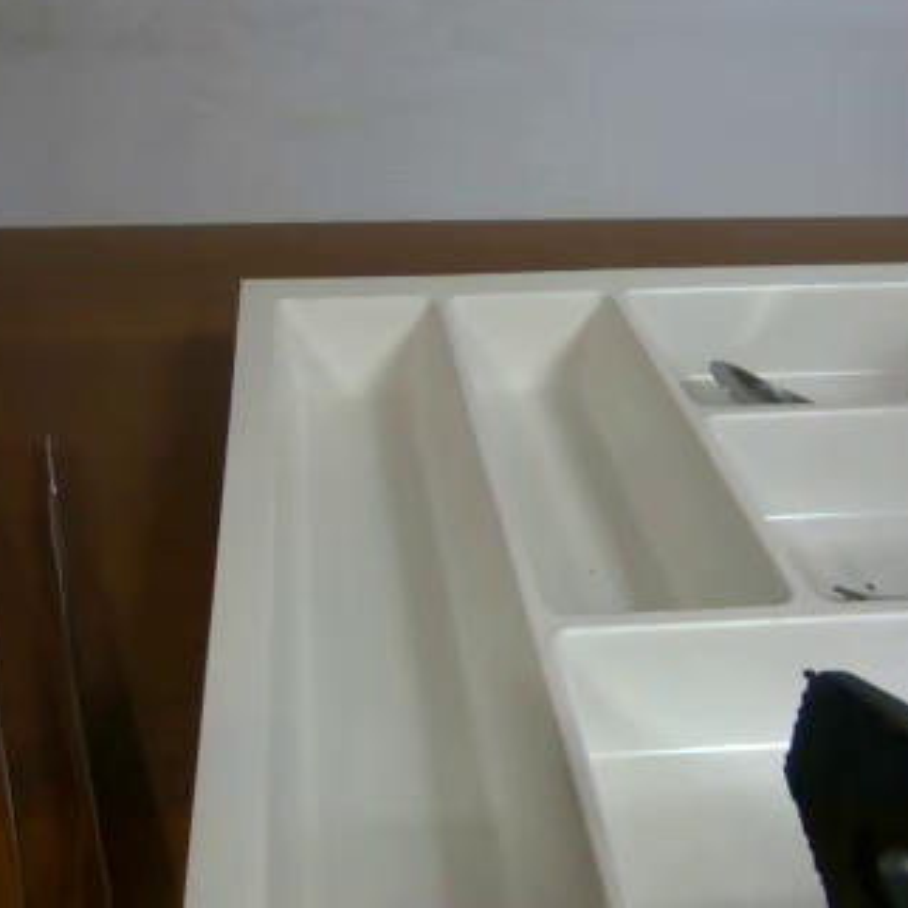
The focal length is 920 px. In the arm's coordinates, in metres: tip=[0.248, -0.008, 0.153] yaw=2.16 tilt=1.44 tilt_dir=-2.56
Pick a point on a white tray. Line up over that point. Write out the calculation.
White tray: pixel (461, 748)
Spot straight below the gripper: below the picture
Gap right in the picture ≈ 0.032 m
Gap up in the picture ≈ 0.115 m
Picture right, in the arm's axes = (cos(yaw), sin(yaw)) = (cos(2.16), sin(2.16)) = (-0.556, 0.831)
Picture up, in the arm's axes = (-sin(yaw), cos(yaw)) = (-0.831, -0.556)
Move = gap right · picture right + gap up · picture up = 0.032 · (-0.556, 0.831) + 0.115 · (-0.831, -0.556) = (-0.113, -0.037) m
Target = tip + move = (0.248, -0.008) + (-0.113, -0.037) = (0.135, -0.045) m
Distance to move = √((-0.113)² + (-0.037)²) = 0.119 m
Already lined up (within 0.02 m)? 0.119 ≥ 0.02, so no
